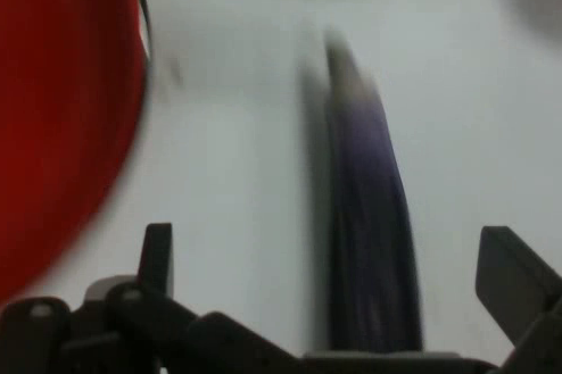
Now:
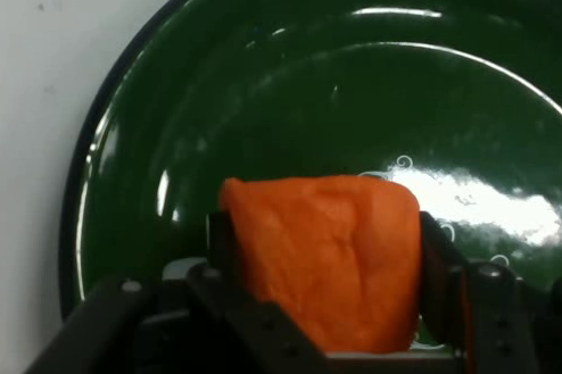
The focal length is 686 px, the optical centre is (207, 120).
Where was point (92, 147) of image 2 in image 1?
out of view
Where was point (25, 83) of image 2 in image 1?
out of view
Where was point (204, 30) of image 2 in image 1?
out of view
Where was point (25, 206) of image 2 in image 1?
out of view
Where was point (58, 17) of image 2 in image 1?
out of view
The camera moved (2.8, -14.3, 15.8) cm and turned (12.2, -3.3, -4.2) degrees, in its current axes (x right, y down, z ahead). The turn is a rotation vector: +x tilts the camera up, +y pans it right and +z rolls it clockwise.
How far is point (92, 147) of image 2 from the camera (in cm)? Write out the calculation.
In image 1: out of view, so can't triangulate
Depth by eye ~ 23.3 cm
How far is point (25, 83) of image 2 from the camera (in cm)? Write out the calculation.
In image 1: out of view, so can't triangulate
Depth by eye ~ 27.7 cm
